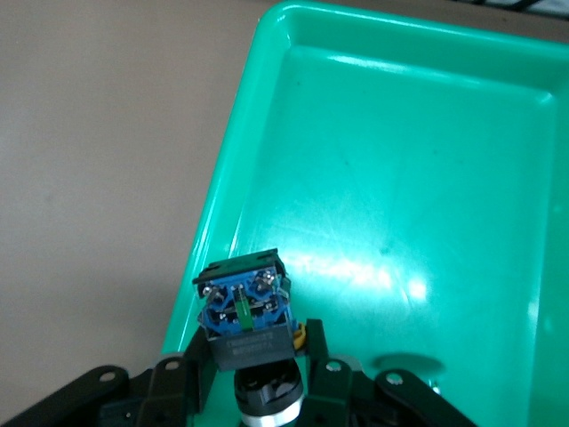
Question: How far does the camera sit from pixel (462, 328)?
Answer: 22.8 centimeters

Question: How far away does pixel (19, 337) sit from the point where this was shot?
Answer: 23.9 centimeters

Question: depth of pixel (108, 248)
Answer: 25.0 centimeters

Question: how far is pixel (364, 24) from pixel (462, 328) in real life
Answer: 22.6 centimeters

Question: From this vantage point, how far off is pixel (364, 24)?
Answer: 25.2 centimeters

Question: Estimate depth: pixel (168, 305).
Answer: 23.9 centimeters

